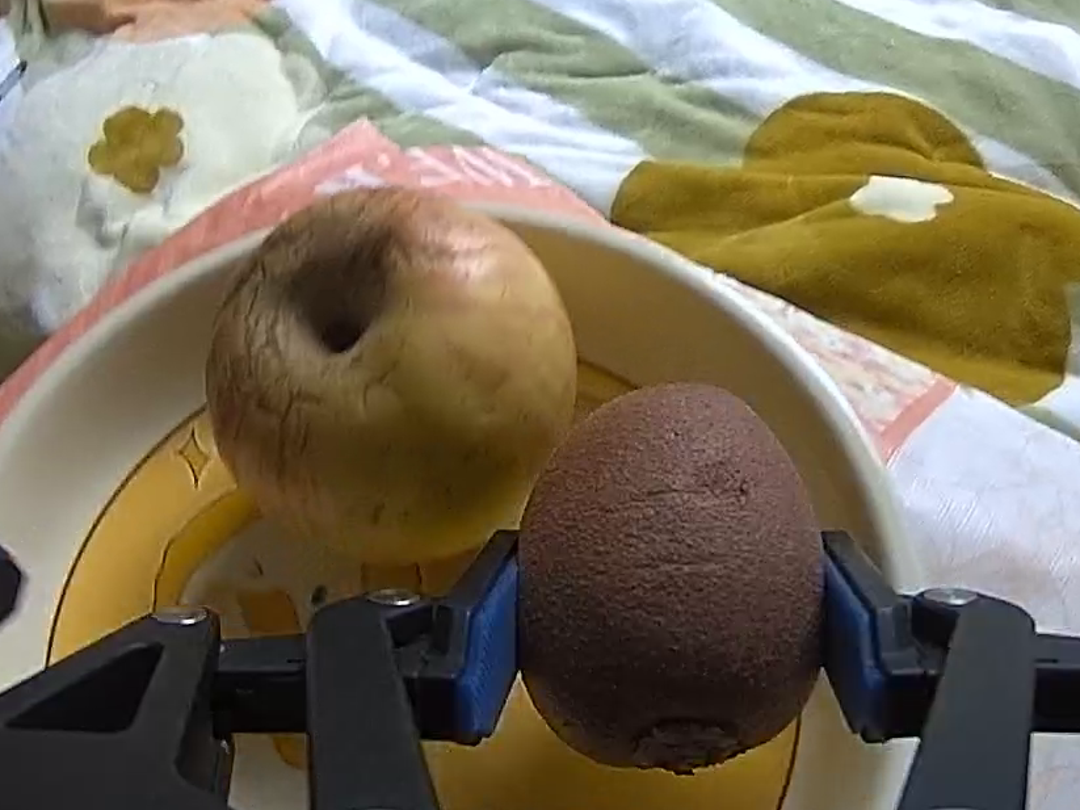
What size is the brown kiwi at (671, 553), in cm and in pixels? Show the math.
Real span ≈ 5.2 cm
Edge pixels: (671, 385), (671, 769)
Span in the image = 769 - 385 = 384 px
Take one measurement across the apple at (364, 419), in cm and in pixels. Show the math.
Real span ≈ 6.7 cm
Edge pixels: (300, 534), (481, 214)
Span in the image = √((481 - 300)² + (534 - 214)²) = 368 px
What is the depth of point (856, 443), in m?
0.180
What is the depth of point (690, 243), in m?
0.519
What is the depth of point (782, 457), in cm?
13.2
